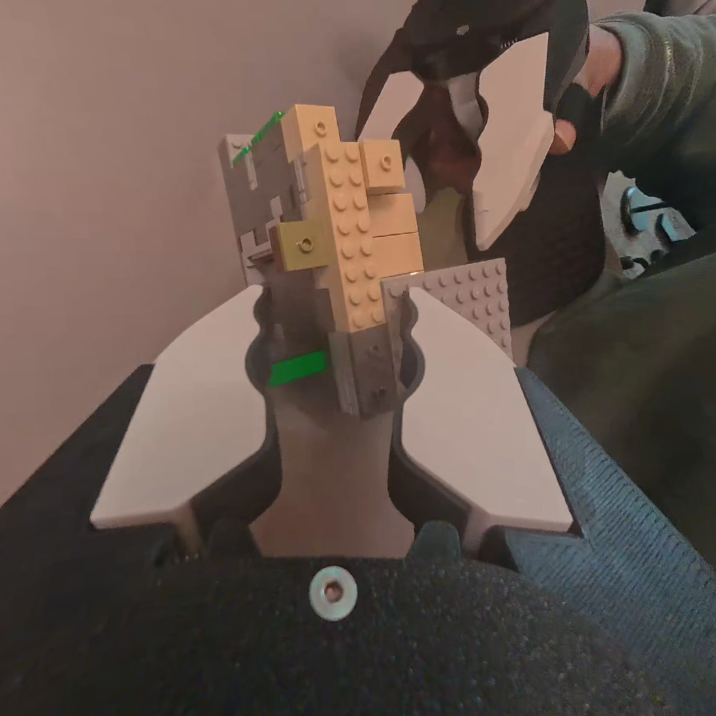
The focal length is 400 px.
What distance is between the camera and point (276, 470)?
79 mm

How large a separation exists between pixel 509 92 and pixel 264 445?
17.0 centimetres

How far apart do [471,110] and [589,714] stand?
0.23m

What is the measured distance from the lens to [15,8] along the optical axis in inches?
5.60

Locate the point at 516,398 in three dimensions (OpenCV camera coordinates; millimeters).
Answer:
(33, 8, 87)

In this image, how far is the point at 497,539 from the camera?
0.07 m

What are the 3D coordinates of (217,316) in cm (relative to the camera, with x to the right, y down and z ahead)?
(-3.8, -1.2, 10.5)

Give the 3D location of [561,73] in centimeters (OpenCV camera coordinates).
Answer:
(7.9, -11.1, 14.7)

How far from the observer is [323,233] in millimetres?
133

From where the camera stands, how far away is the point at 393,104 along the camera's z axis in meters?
0.19

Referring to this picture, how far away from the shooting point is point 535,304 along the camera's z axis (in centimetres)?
33.2

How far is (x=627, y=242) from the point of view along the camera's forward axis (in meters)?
2.08

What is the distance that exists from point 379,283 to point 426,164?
5.26 inches

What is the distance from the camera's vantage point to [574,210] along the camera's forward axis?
0.35 meters

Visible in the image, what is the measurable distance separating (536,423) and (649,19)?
0.37 metres

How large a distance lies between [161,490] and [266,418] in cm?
2.1

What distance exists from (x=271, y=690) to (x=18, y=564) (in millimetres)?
39

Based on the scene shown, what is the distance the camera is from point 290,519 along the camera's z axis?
0.791 ft
